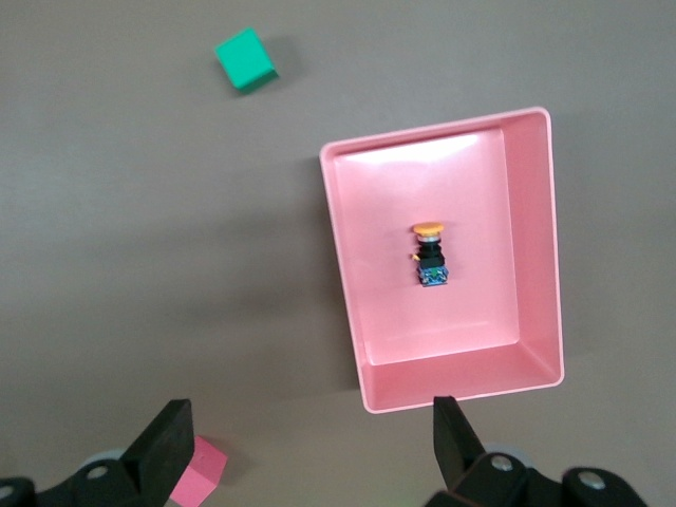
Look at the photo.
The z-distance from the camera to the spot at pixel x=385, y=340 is 58.0 cm.
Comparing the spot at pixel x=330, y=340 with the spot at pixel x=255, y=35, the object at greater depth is the spot at pixel x=330, y=340.
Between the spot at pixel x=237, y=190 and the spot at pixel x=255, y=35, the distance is 18.5 cm.
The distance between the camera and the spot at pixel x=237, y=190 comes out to 53.5 cm.
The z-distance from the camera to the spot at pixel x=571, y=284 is 56.2 cm.
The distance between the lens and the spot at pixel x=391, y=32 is 49.2 cm.
